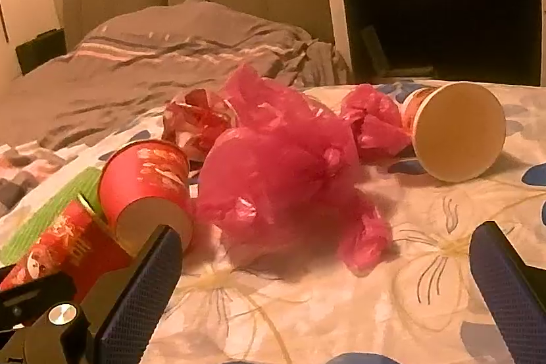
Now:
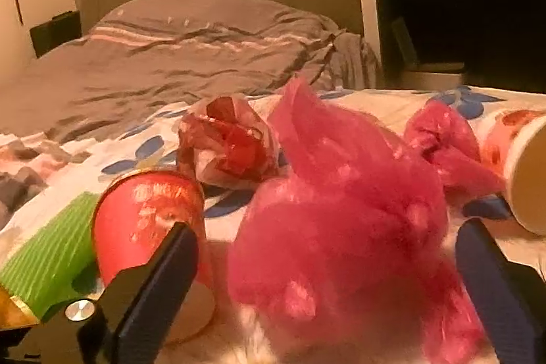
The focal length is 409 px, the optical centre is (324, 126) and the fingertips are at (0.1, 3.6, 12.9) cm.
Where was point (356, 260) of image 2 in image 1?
[285, 185]
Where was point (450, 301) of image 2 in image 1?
[362, 221]
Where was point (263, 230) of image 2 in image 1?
[218, 162]
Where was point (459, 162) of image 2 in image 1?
[378, 128]
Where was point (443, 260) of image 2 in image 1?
[358, 194]
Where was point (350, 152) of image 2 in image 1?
[280, 110]
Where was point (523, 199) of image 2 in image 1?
[428, 153]
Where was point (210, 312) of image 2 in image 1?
[188, 242]
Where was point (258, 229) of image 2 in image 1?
[215, 162]
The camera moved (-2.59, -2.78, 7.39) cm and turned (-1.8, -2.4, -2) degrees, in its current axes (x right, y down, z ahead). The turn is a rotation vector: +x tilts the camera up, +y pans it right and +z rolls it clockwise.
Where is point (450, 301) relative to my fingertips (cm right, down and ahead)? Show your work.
Same point in image 1: (362, 221)
Lens distortion: too large to triangulate
Depth: about 16.1 cm
Right of the camera: about 5.5 cm
Down from the camera: about 7.7 cm
Offset = (right, down, depth) - fingertips = (5.5, 7.7, 16.1) - (0.1, 3.6, 12.9) = (5.4, 4.1, 3.2) cm
If I closed now, would that point be between the fingertips? no
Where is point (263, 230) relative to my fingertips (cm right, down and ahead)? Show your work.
Same point in image 1: (218, 162)
Lens distortion: small
Corrected for the turn = (218, 162) rotated by (1.8, 2.4, 2) degrees = (235, 145)
Shift in y = 145 - 230 = -85 px
Pixels from centre = 145 - 126 = 19 px
Depth = (focal length * move down - pixels from centre * move ahead) / shift = (409 * (-2.78) - 19 * 7.39) / (-85) = (-1137.02 - 140.41) / (-85) = -1277.43 / (-85) = 15.0 cm
Right of the camera: about -2.3 cm
Down from the camera: about 4.0 cm
Offset = (right, down, depth) - fingertips = (-2.3, 4.0, 15.0) - (0.1, 3.6, 12.9) = (-2.4, 0.4, 2.1) cm
If I closed now, would that point be between the fingertips? no
